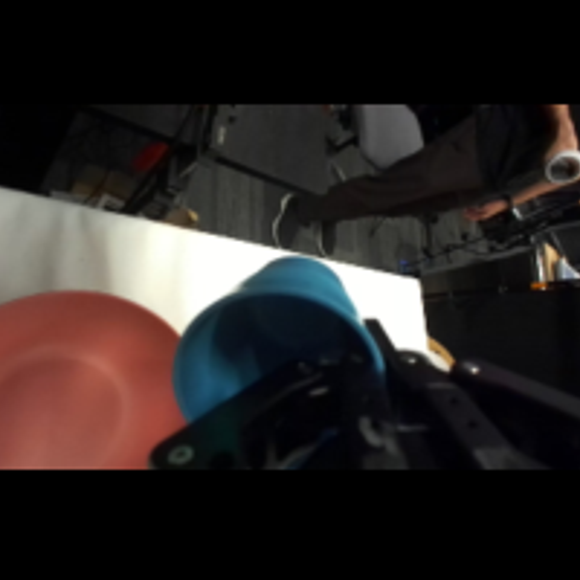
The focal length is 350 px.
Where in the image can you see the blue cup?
[274, 352]

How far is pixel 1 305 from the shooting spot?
21.3 centimetres

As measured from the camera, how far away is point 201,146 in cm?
35.5

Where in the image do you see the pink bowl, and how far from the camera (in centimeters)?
(71, 387), 26.5 centimeters

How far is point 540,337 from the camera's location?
118.6 centimetres

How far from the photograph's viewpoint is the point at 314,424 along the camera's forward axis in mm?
111

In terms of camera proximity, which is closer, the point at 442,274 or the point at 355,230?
the point at 442,274

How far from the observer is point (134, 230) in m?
0.32

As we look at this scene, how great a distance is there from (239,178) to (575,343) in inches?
53.76

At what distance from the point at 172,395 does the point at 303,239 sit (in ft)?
4.57

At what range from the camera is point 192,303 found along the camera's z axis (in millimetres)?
346

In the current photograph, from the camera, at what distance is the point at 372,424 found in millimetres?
81

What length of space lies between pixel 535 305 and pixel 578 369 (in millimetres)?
253

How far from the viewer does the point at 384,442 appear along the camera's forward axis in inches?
2.98

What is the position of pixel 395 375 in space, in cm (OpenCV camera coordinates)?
(3.3, 2.7, 10.9)

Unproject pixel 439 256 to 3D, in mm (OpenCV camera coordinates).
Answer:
(1032, -231, 2387)

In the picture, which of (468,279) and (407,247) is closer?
(468,279)

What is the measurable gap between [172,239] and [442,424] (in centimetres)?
31.3

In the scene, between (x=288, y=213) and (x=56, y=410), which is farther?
(x=288, y=213)
